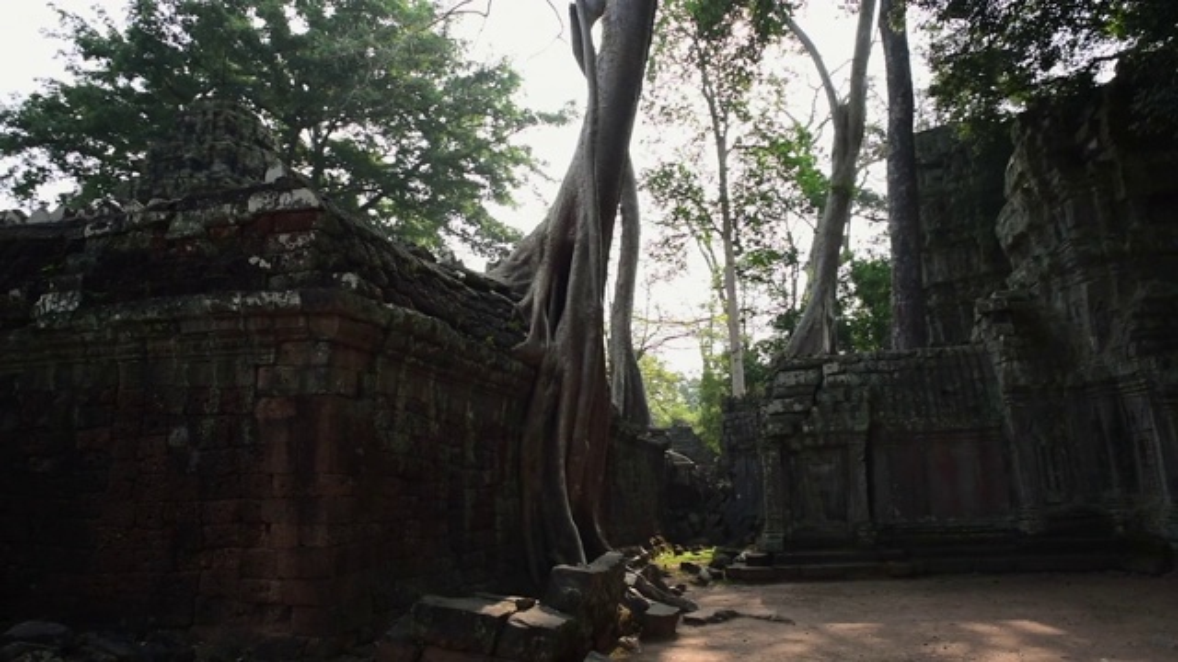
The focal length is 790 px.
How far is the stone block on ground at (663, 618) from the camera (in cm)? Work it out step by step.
Edge pixels: (640, 621), (680, 621)
Physical size ~ 28.3 cm
Apparent size = 680 - 640 = 40 px
Distance from the camera = focal length * physical size / apparent size = 790 * 28.3 / 40 = 558.9 cm
